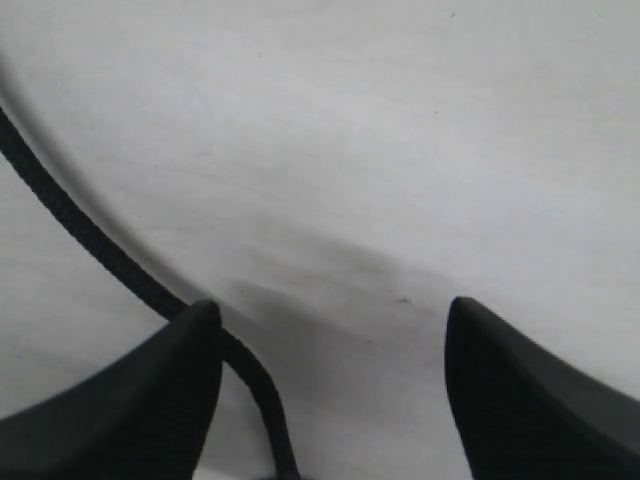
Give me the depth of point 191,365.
Around 3.8 in.
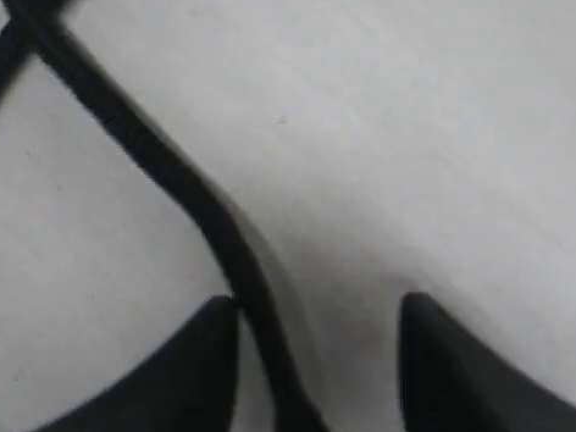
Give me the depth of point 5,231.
Around 5.7 in.
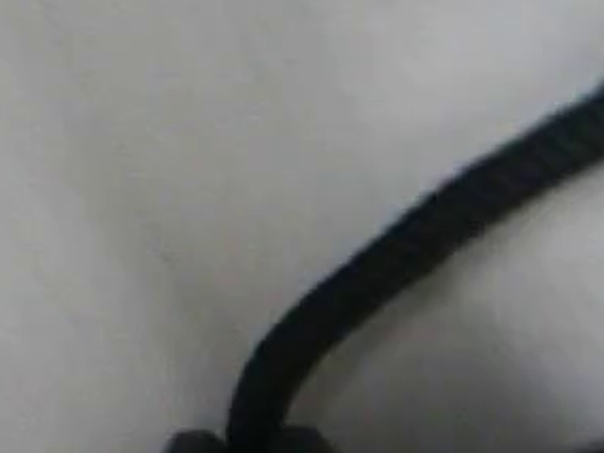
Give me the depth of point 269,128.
Around 5.4 in.
